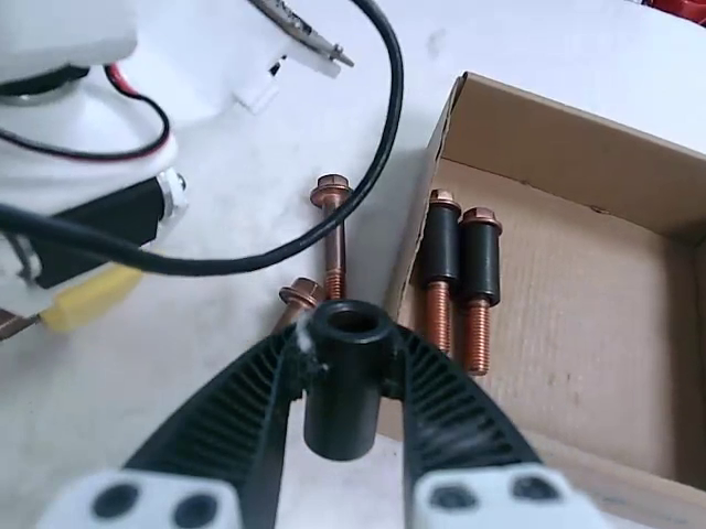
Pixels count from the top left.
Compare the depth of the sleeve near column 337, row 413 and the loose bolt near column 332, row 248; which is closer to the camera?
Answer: sleeve
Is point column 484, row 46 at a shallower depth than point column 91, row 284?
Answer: no
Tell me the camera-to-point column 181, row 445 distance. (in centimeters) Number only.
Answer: 8.7
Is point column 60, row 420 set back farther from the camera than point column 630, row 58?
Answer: no
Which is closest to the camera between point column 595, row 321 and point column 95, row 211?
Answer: point column 95, row 211
